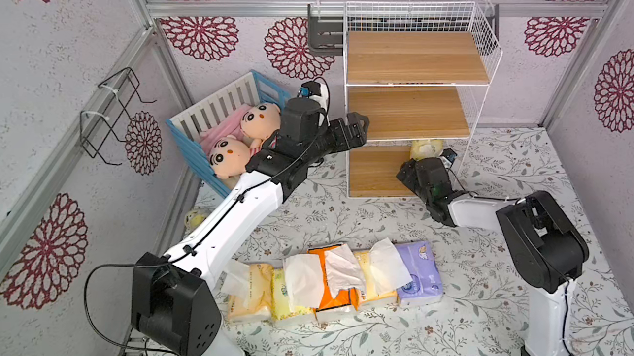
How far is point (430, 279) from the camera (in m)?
0.860
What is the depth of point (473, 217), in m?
0.695
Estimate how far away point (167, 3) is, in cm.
94.0
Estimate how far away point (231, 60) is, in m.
1.086
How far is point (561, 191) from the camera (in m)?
1.080
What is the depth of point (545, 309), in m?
0.579
